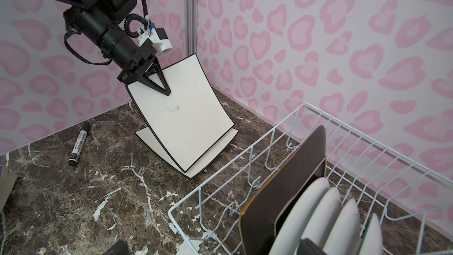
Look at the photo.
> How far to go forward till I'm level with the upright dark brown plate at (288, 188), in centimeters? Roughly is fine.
10 centimeters
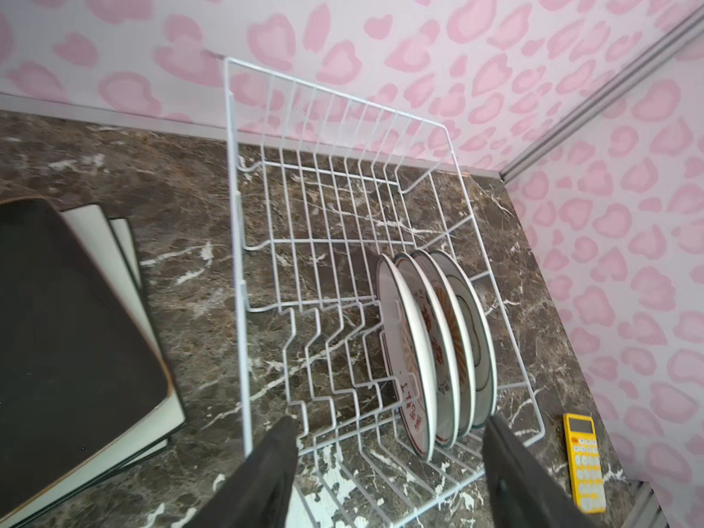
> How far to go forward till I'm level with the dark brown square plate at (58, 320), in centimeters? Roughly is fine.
13 centimeters
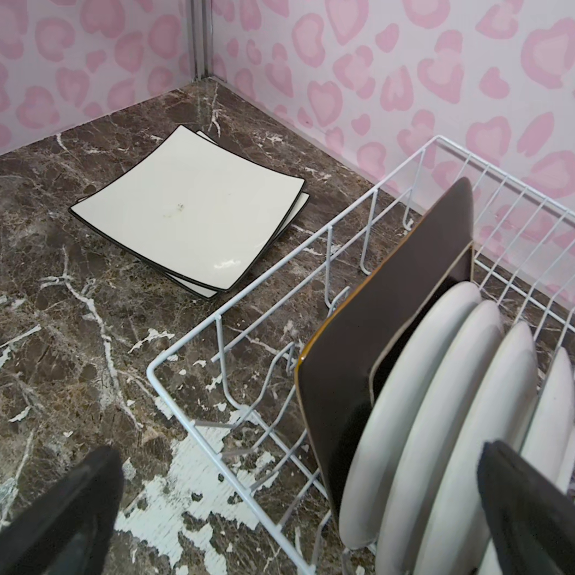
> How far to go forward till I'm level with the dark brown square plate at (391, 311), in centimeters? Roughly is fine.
11 centimeters
